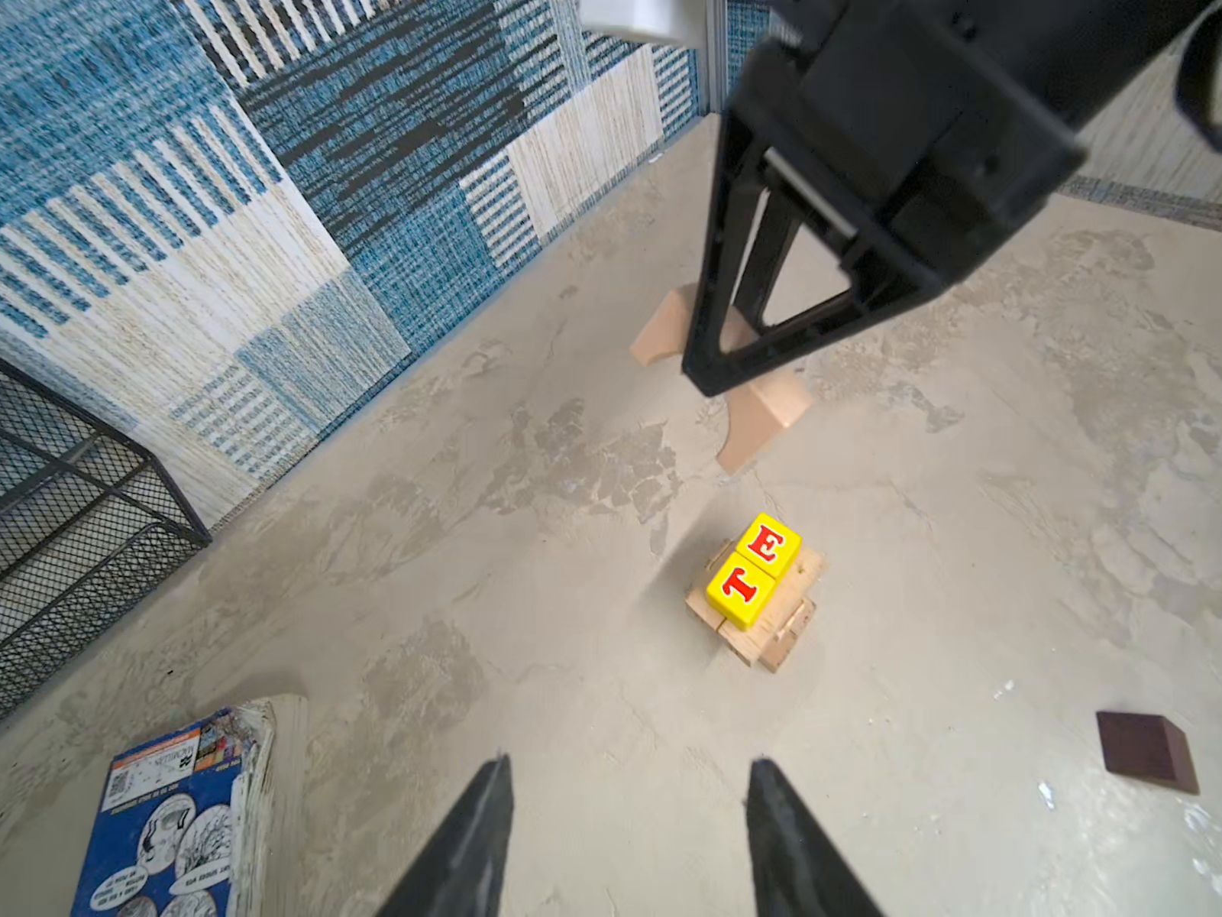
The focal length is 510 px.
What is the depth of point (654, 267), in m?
0.578
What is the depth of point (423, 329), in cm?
59.2
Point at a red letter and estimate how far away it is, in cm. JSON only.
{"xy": [767, 539], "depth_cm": 30.5}
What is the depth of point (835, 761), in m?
0.305
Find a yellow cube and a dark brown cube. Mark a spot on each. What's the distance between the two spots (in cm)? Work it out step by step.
Yellow cube: at (742, 587), depth: about 29.3 cm
Dark brown cube: at (1144, 746), depth: about 27.5 cm
Offset in the image plane: about 22.4 cm
Depth offset = 29.3 - 27.5 = 1.8 cm
Total distance = sqrt(offset in the image plane^2 + depth offset^2) = sqrt(22.4^2 + 1.8^2) = 22.5 cm
